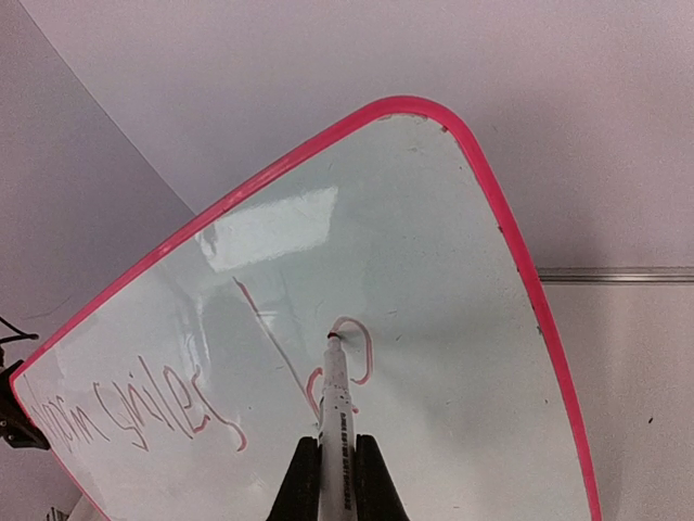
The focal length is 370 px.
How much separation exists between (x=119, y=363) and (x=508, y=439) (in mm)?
201

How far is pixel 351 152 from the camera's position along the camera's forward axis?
0.118 meters

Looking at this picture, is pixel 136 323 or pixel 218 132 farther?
pixel 218 132

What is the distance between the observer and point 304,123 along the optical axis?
43.2cm

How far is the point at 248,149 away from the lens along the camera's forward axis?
52.8 cm

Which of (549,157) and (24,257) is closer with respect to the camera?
(549,157)

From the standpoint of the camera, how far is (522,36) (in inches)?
8.97

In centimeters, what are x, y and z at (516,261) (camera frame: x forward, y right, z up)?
(11.5, 5.9, 0.0)

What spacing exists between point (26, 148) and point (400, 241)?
0.796 meters

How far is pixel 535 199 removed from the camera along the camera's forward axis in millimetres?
334

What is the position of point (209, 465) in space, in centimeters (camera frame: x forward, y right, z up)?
(18.5, -7.4, -11.7)

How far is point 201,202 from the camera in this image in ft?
2.443

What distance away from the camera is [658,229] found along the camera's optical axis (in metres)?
0.265

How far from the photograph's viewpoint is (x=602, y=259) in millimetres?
330

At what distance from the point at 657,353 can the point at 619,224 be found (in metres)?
0.129

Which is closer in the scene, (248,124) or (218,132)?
(248,124)

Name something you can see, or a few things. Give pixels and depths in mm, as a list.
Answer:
- marker (337, 402): 106 mm

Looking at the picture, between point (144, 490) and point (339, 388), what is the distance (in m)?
0.224
